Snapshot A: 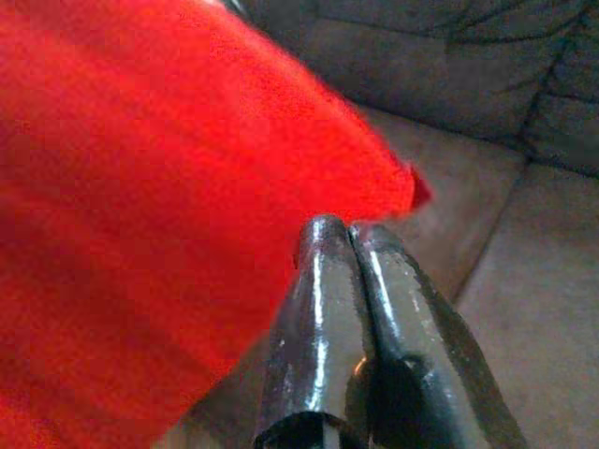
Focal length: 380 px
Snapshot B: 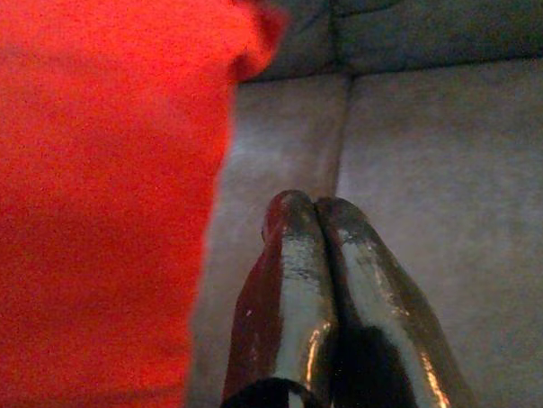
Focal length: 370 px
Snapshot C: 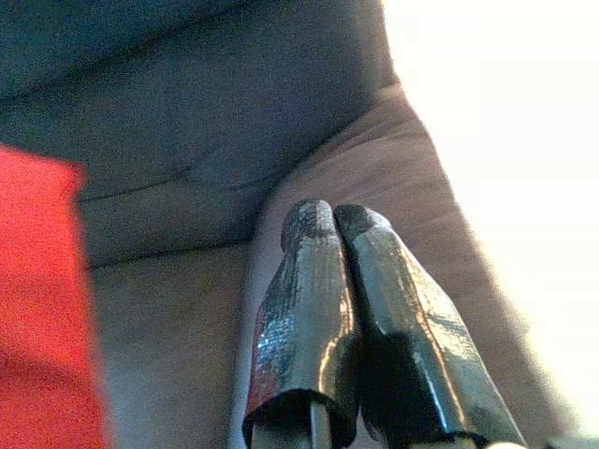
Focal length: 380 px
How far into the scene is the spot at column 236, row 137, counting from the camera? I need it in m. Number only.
0.473
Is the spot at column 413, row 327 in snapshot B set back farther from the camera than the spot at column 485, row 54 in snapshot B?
no
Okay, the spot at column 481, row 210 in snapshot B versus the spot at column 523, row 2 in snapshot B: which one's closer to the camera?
spot at column 481, row 210 in snapshot B
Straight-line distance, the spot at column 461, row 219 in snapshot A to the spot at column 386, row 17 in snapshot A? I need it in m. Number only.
0.336
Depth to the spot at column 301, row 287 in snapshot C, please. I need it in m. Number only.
0.060
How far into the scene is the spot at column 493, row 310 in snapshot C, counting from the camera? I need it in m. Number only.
0.221
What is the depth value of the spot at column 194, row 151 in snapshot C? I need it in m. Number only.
0.498
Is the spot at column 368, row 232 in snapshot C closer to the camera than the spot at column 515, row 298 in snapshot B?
yes
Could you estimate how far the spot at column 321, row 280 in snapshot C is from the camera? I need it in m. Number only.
0.061
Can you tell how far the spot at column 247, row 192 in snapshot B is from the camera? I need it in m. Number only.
0.447
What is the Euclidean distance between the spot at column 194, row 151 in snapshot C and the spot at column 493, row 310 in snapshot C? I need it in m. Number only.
0.400
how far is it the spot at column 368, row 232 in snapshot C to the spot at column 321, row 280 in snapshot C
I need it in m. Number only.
0.017
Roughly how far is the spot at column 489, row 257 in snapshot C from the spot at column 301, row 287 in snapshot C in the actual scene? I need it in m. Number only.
0.222
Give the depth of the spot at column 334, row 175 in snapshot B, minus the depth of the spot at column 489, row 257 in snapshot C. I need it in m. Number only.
0.204
